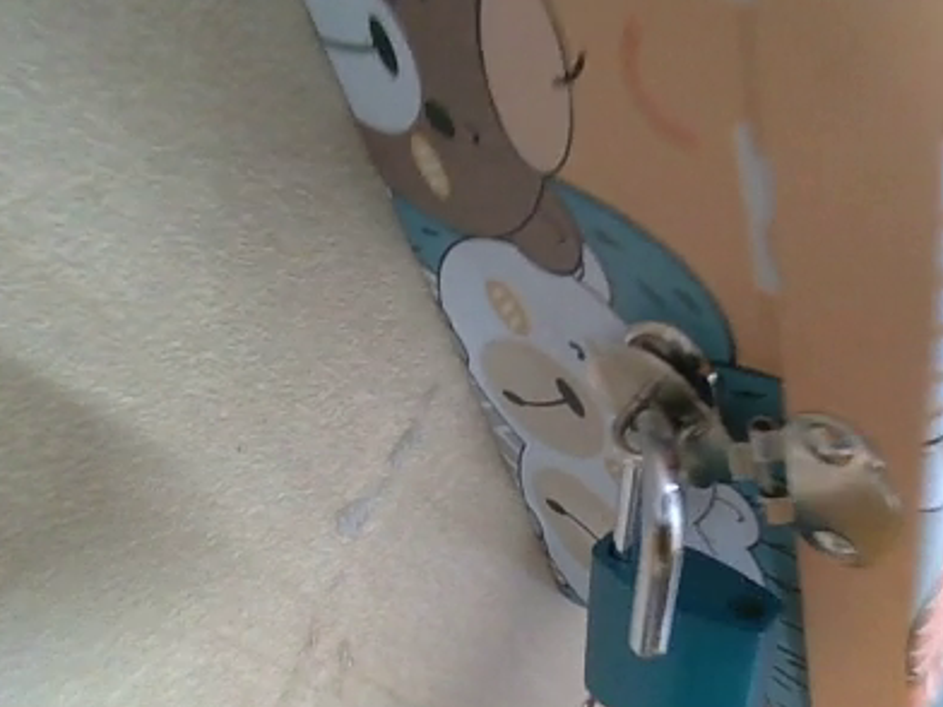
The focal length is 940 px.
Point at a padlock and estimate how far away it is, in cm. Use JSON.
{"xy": [677, 628], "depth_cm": 11.5}
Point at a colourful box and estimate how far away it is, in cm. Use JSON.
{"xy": [917, 150], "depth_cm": 6.0}
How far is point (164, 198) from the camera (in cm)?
9.6
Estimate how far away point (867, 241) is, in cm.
6.8
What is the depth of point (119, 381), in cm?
10.0
